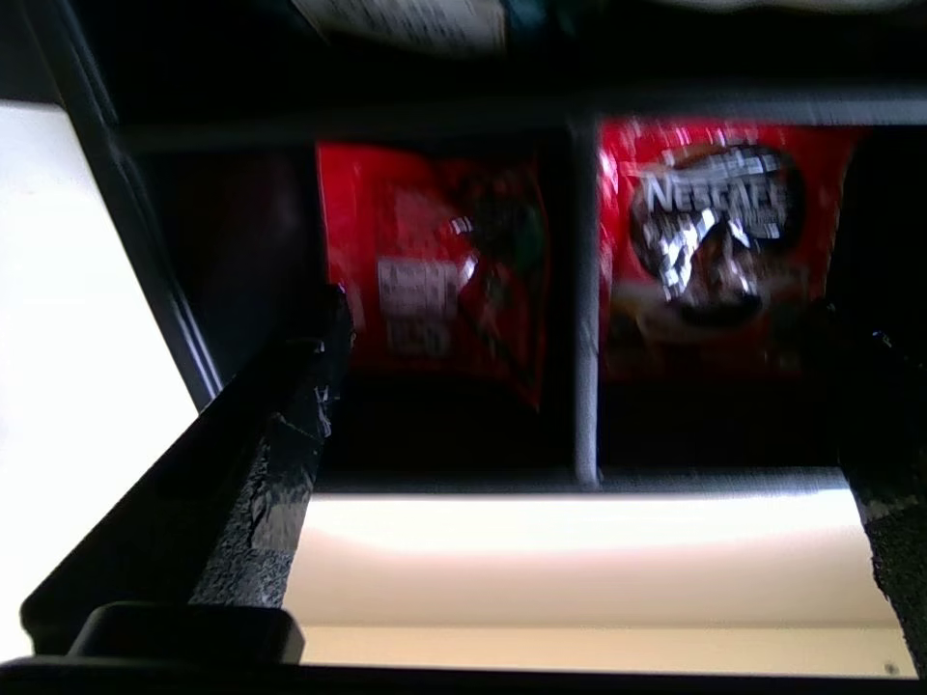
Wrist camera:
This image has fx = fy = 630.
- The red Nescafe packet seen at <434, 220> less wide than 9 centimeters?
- yes
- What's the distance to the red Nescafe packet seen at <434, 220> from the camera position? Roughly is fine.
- 17 centimeters
